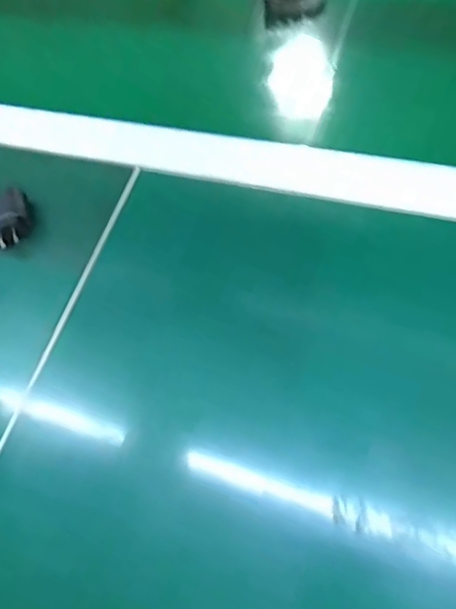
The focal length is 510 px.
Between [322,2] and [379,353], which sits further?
[322,2]

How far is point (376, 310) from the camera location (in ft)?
1.548

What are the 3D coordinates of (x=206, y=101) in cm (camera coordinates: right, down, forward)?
(-5.1, -48.3, 118.3)

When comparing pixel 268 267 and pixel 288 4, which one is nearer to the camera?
pixel 268 267

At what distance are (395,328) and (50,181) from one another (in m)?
0.367

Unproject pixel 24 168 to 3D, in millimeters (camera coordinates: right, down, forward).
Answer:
(-198, -133, 493)

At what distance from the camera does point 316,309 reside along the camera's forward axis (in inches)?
19.16

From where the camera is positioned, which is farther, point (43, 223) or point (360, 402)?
point (43, 223)

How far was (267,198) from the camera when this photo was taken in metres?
0.468

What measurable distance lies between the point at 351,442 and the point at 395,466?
4.3 centimetres

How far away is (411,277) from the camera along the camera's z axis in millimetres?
460

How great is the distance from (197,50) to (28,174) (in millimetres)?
789

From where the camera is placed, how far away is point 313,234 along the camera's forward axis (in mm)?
475

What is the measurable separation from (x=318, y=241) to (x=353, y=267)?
0.041 meters

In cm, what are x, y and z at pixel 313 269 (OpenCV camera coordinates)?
(8.2, -3.3, 48.2)

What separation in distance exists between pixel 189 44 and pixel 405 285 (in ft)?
2.996

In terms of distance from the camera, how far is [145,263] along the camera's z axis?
47.3 cm

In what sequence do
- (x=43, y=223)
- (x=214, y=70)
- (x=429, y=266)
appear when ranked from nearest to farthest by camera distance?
(x=429, y=266) → (x=43, y=223) → (x=214, y=70)

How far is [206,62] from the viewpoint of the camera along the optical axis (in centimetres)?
114.5

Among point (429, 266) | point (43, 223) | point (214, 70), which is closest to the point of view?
point (429, 266)

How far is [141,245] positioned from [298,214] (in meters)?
0.150

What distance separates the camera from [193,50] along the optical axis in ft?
3.693

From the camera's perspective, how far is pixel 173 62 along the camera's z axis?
1116 mm
